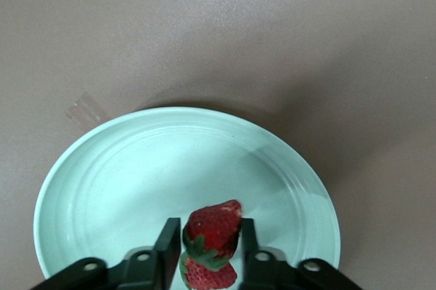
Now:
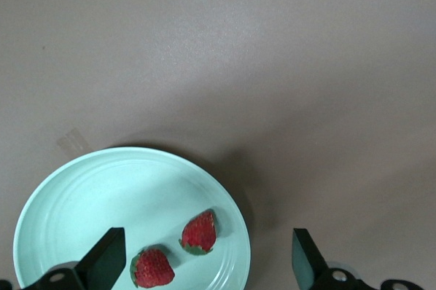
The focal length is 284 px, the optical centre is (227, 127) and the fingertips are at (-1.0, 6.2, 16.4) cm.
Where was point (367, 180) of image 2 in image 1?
out of view
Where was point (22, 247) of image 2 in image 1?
[47, 246]
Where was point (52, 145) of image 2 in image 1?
[61, 118]
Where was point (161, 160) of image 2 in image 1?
[204, 124]
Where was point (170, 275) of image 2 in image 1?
[232, 277]
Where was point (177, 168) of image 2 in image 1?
[226, 132]
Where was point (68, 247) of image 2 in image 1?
[103, 241]
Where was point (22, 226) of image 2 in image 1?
[40, 222]
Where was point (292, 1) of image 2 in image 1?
out of view
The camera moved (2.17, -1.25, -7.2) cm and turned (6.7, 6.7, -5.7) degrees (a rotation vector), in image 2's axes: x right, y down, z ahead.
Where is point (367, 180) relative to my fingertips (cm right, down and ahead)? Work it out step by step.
Same point in image 1: out of view, so can't triangulate
Estimated depth ≈ 26.5 cm
Right of the camera = (x - centre x) × depth / focal length = (367 - 227) × 26.5 / 284 = 13.1 cm
Down from the camera = (y - centre y) × depth / focal length = (180 - 127) × 26.5 / 284 = 4.9 cm
From the fingertips = (right, down, depth) - fingertips = (13.1, 4.9, 26.5) - (-1.0, 6.2, 16.4) = (14.1, -1.3, 10.1) cm
Between the fingers? no
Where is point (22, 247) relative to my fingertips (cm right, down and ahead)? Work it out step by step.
Same point in image 1: (47, 246)
Lens distortion: small
Corrected for the turn = (47, 246) rotated by (-6.7, -6.7, 5.7) degrees = (-31, 277)
Shift in x = -31 - 22 = -53 px
Pixels from centre = -31 - 227 = -258 px
Depth = (focal length × move right - pixels from centre × move ahead) / shift = (284 × 2.17 - (-258) × (-7.2)) / (-53) = (616.28 - 1857.6) / (-53) = -1241.32 / (-53) = 23.4 cm
Right of the camera ≈ -17.1 cm
Down from the camera ≈ 10.0 cm
From the fingertips = (right, down, depth) - fingertips = (-17.1, 10.0, 23.4) - (-1.0, 6.2, 16.4) = (-16.1, 3.8, 7.0) cm
Between the fingers? no
